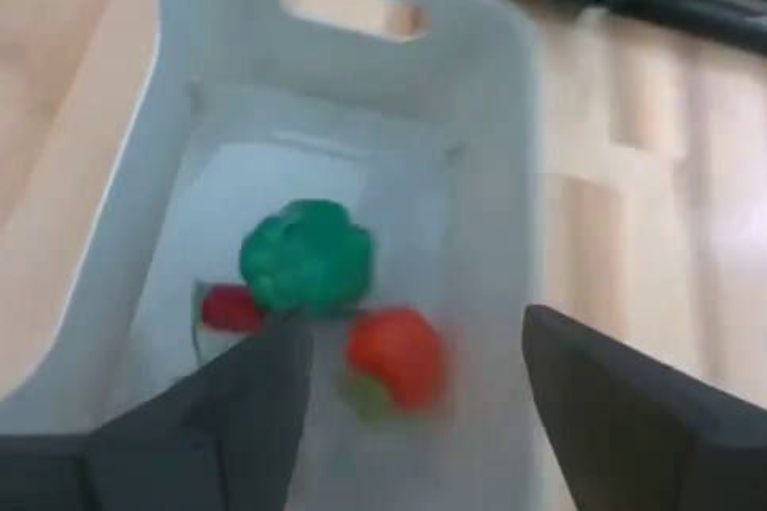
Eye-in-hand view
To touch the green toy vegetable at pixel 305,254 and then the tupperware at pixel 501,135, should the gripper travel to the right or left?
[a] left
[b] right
b

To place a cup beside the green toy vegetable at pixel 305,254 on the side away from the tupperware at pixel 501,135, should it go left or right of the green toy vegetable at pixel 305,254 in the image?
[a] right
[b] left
b

